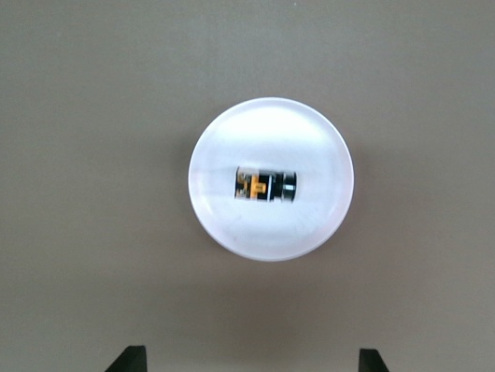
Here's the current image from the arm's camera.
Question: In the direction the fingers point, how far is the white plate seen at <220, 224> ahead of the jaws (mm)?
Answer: 274 millimeters

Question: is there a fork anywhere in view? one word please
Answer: no

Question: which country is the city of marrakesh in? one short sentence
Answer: marrakesh is in morocco.

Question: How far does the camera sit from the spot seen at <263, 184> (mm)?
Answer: 385 millimeters

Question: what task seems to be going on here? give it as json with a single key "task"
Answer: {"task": "picking up or placing a small object on a dish"}

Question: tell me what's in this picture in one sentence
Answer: a small black cylinder with orange markings lies on a round white plate on a plain greyish-brown surface, with two dark gripper tips at the bottom edge.

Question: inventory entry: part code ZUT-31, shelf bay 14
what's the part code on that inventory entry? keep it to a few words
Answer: ZUT-31

